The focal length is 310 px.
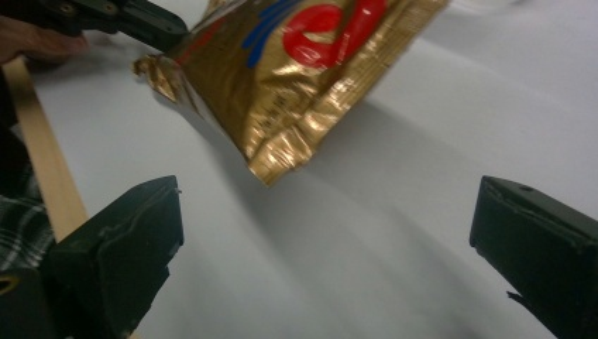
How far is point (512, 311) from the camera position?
4.28 inches

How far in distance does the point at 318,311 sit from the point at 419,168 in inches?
3.06

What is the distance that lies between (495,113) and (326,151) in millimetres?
83

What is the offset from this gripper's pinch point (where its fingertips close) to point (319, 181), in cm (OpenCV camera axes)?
(0.1, 0.0, 3.9)

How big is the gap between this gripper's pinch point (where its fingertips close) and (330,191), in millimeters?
36

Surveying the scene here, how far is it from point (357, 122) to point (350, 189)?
3.9cm

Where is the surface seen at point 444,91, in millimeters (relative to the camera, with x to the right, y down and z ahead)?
(77, -41, 160)

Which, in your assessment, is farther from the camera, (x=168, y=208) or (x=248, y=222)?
(x=248, y=222)

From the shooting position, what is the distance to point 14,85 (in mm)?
256

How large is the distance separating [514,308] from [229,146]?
0.486 feet

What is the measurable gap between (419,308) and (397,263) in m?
0.018

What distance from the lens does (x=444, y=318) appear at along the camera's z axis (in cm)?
11.2

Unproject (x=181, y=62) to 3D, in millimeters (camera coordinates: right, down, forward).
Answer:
(-60, -55, 157)

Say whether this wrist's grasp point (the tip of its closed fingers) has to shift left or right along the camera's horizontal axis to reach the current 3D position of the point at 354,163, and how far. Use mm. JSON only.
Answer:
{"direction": "right", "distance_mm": 19}

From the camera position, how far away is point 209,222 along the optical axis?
15.4 centimetres

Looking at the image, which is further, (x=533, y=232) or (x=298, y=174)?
(x=298, y=174)

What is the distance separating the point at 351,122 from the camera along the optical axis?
163 mm

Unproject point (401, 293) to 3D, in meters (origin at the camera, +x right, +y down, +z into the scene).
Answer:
(0.040, 0.048, 0.120)

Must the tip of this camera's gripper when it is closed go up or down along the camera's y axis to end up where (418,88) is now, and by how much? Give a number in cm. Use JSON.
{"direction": "up", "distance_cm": 5.0}

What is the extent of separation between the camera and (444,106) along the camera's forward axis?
0.512 feet

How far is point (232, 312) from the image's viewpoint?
0.130m

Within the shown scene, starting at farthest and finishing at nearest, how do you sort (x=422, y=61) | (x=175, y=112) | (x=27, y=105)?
(x=27, y=105) > (x=175, y=112) > (x=422, y=61)

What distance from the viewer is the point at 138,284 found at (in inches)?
2.64

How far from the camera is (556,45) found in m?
0.157

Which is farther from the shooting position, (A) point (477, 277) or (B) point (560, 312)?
(A) point (477, 277)

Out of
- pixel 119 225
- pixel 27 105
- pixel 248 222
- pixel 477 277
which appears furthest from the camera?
pixel 27 105

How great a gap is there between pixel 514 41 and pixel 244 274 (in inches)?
7.29
